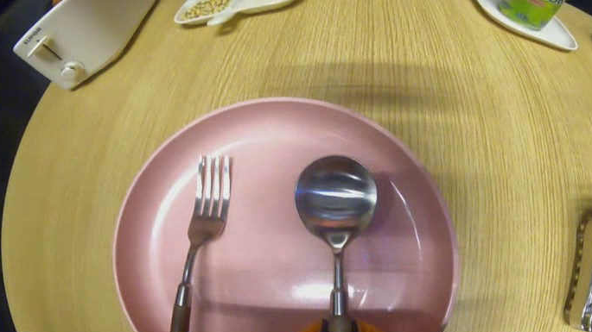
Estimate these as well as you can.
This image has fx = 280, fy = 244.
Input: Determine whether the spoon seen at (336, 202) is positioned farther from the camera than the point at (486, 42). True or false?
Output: False.
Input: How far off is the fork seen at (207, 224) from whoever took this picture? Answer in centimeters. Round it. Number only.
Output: 17
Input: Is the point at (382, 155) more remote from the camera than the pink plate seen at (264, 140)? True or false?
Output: False.
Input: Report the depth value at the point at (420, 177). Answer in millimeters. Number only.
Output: 141
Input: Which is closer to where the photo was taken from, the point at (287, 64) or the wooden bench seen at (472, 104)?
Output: wooden bench seen at (472, 104)
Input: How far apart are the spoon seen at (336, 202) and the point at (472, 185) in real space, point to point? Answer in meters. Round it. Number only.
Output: 0.10
